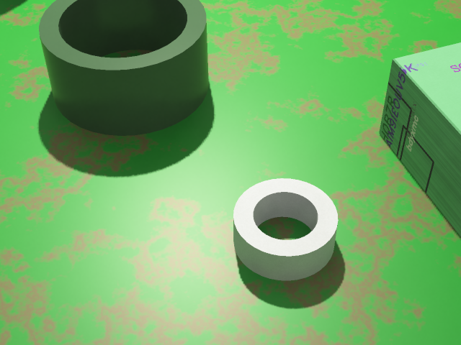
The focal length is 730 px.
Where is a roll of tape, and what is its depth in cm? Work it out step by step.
Location: (279, 252)
Edge pixels: (233, 229), (336, 229)
Size in the image = 336 - 233 = 103 px
Actual size: about 5.0 cm
Distance from the camera = focal length * actual size / size in the image = 730 * 5.0 / 103 = 35.4 cm
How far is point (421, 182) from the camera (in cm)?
39.6
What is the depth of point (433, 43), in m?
0.496
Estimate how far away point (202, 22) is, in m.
0.430
